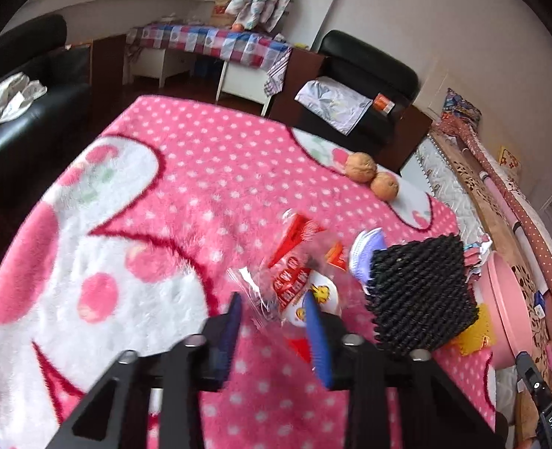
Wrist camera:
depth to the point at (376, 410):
4.2 cm.
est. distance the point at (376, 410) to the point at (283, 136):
29.0 cm.
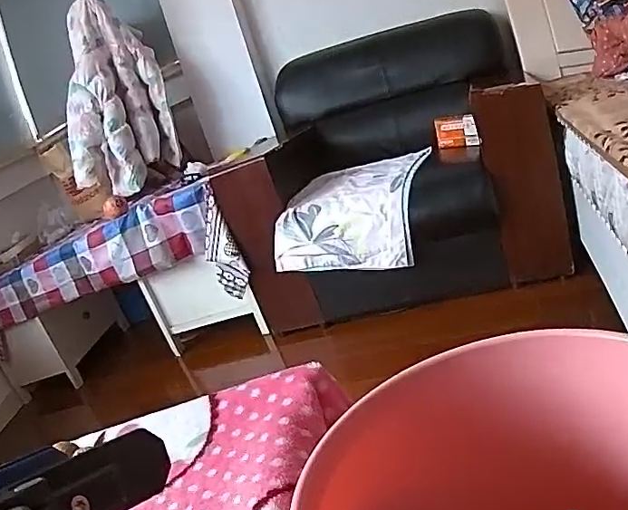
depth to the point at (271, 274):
168.3 cm.
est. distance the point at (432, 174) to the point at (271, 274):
55.4 cm.
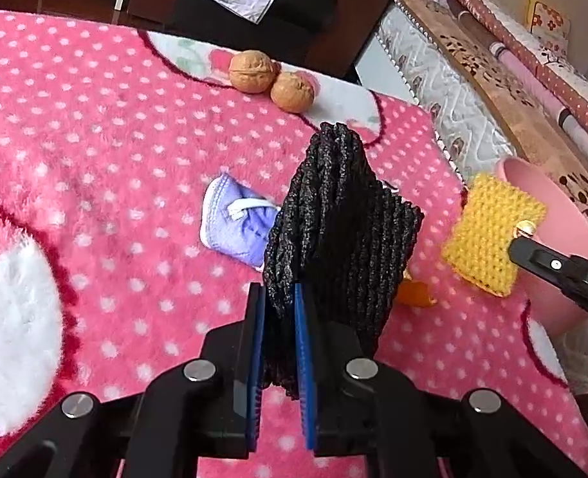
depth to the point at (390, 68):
133.8 cm.
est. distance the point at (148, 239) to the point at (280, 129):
16.5 cm.
